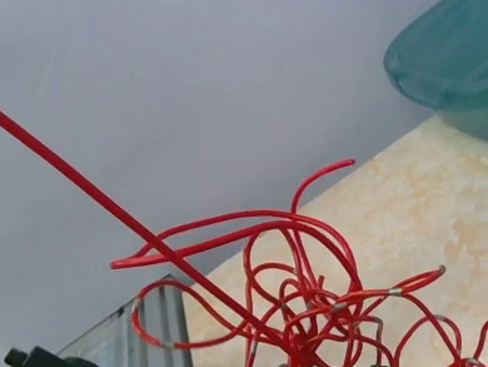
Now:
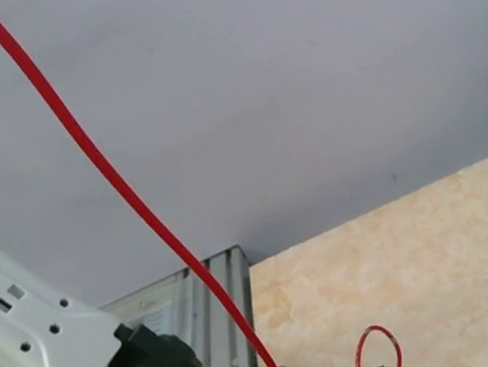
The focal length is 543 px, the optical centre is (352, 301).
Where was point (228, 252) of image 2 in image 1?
[160, 286]
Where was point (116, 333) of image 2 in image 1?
[8, 359]
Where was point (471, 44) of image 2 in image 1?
[361, 28]
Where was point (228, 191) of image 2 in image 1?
[146, 218]
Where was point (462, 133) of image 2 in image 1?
[373, 119]
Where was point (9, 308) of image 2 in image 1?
out of view
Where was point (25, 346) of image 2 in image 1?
out of view
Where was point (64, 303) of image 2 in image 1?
out of view
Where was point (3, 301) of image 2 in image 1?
out of view
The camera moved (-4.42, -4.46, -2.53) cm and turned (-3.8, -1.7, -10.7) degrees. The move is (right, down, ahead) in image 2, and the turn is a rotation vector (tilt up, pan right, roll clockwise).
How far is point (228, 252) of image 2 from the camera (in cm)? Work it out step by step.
Same point in image 1: (160, 286)
Lens distortion: small
Corrected for the turn = (160, 286) rotated by (3.8, 1.7, 10.7) degrees = (186, 217)
Parallax in x = 186 - 228 = -42 px
Pixels from centre = 186 - 352 = -166 px
Depth = (focal length · move right - pixels from centre · move ahead) / parallax = (543 · (-4.42) - (-166) · (-2.53)) / (-42) = (-2400.06 - 419.98) / (-42) = -2820.04 / (-42) = 67.1 cm
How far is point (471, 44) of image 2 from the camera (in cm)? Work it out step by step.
Same point in image 1: (361, 28)
Lens distortion: small
Corrected for the turn = (361, 28) rotated by (3.8, 1.7, 10.7) degrees = (434, -11)
Parallax in y = -11 - 44 = -55 px
Pixels from centre = -11 - 301 = -312 px
Depth = (focal length · move down - pixels from centre · move ahead) / parallax = (543 · (-4.46) - (-312) · (-2.53)) / (-55) = (-2421.78 - 789.36) / (-55) = -3211.14 / (-55) = 58.4 cm
